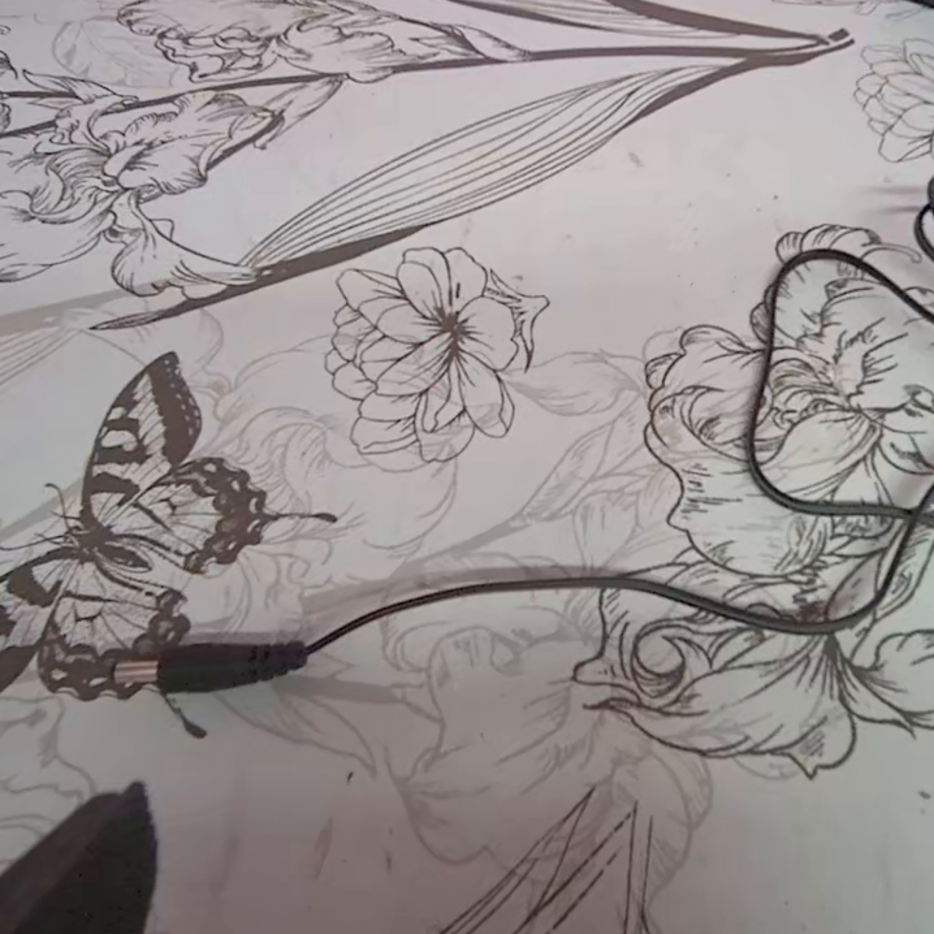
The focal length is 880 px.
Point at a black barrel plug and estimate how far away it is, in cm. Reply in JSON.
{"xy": [211, 670], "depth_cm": 16.3}
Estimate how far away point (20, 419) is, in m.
0.204
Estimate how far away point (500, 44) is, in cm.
29.7
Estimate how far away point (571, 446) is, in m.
0.200
